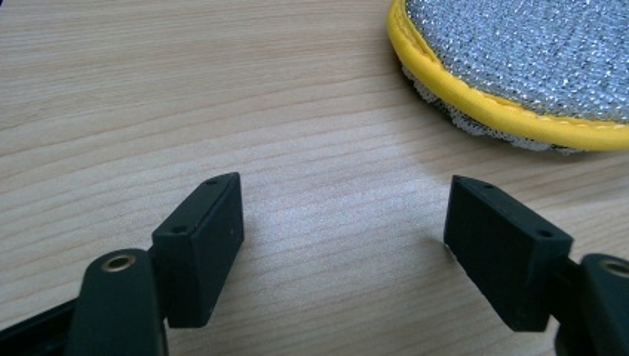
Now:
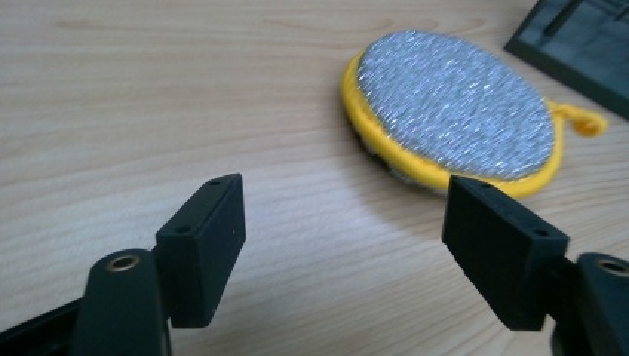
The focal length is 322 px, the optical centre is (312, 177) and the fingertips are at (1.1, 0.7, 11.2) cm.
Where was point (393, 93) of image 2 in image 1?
[455, 19]
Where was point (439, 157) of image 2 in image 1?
[524, 94]
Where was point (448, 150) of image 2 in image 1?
[536, 83]
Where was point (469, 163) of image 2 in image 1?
[569, 99]
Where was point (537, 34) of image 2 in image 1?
out of view
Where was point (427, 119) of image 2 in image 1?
[504, 46]
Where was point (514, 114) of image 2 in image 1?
out of view
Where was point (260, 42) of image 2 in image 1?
out of view
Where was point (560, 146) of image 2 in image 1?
out of view
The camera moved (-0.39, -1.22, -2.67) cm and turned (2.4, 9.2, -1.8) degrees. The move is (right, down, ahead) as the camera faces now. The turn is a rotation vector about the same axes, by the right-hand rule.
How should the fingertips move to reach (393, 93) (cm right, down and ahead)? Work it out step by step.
Match in image 1: (455, 19)
Lens distortion: small
With the camera's turn undone = (455, 19) rotated by (-2.4, -9.2, 1.8) degrees = (399, 47)
Disparity in y = 47 - 93 = -46 px
Pixels from centre = 47 - 177 = -130 px
Depth = (focal length · move down - pixels from centre · move ahead) / disparity = (322 · (-1.22) - (-130) · (-2.67)) / (-46) = (-392.84 - 347.1) / (-46) = -739.94 / (-46) = 16.1 cm
Right of the camera = (x - centre x) · depth / focal length = (393 - 312) · 16.1 / 322 = 4.1 cm
Down from the camera = (y - centre y) · depth / focal length = (93 - 177) · 16.1 / 322 = -4.2 cm
From the fingertips = (right, down, depth) - fingertips = (4.1, -4.2, 16.1) - (1.1, 0.7, 11.2) = (3.0, -4.9, 4.9) cm
Is that point where the fingertips would close? no
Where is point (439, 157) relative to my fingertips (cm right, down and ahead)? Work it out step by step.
Match in image 1: (524, 94)
Lens distortion: small
With the camera's turn undone = (524, 94) rotated by (-2.4, -9.2, 1.8) degrees = (457, 120)
Disparity in y = 120 - 157 = -37 px
Pixels from centre = 120 - 177 = -57 px
Depth = (focal length · move down - pixels from centre · move ahead) / disparity = (322 · (-1.22) - (-57) · (-2.67)) / (-37) = (-392.84 - 152.19) / (-37) = -545.03 / (-37) = 14.7 cm
Right of the camera = (x - centre x) · depth / focal length = (439 - 312) · 14.7 / 322 = 5.8 cm
Down from the camera = (y - centre y) · depth / focal length = (157 - 177) · 14.7 / 322 = -0.9 cm
From the fingertips = (right, down, depth) - fingertips = (5.8, -0.9, 14.7) - (1.1, 0.7, 11.2) = (4.7, -1.6, 3.5) cm
Is that point where the fingertips would close? no
